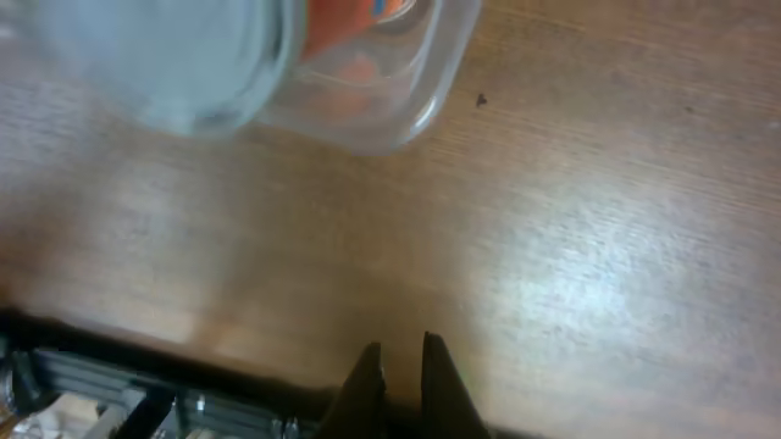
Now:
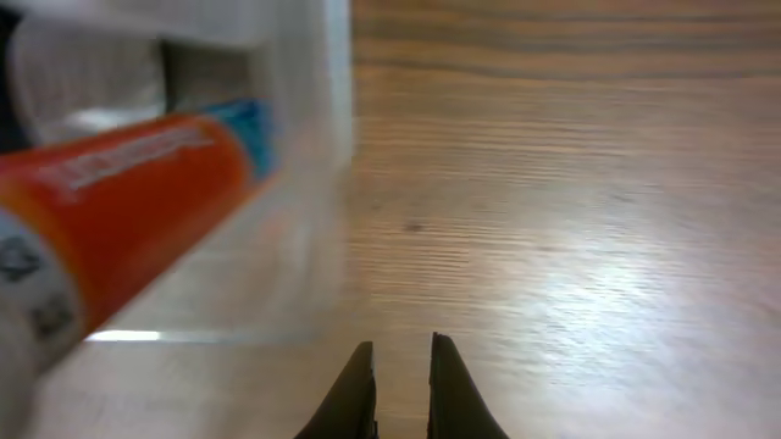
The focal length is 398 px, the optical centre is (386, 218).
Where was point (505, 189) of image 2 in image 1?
[580, 79]
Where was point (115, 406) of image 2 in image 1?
[163, 226]
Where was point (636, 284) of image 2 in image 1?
[670, 199]
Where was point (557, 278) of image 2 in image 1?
[600, 178]
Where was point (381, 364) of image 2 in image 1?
[415, 230]
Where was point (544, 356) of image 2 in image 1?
[565, 251]
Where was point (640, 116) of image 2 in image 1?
[737, 25]
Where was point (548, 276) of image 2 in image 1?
[592, 175]
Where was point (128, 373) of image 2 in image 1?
[181, 197]
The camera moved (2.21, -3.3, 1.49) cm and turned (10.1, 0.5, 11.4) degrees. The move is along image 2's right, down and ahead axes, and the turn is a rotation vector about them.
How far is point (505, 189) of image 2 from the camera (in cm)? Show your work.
In image 1: (580, 79)
Lens distortion: small
Corrected for the turn = (580, 79) rotated by (-10.1, -0.5, -11.4) degrees = (543, 121)
Parallax in y = 121 - 189 = -68 px
Pixels from centre = 121 - 218 = -97 px
Depth = (focal length · move down - pixels from centre · move ahead) / parallax = (398 · (-3.3) - (-97) · 1.49) / (-68) = (-1313.4 - (-144.53)) / (-68) = -1168.87 / (-68) = 17.2 cm
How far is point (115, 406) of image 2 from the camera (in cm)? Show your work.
In image 1: (163, 226)
Lens distortion: small
Corrected for the turn = (163, 226) rotated by (-10.1, -0.5, -11.4) degrees = (165, 343)
Parallax in y = 343 - 406 = -63 px
Pixels from centre = 343 - 218 = 125 px
Depth = (focal length · move down - pixels from centre · move ahead) / parallax = (398 · (-3.3) - 125 · 1.49) / (-63) = (-1313.4 - 186.25) / (-63) = -1499.65 / (-63) = 23.8 cm
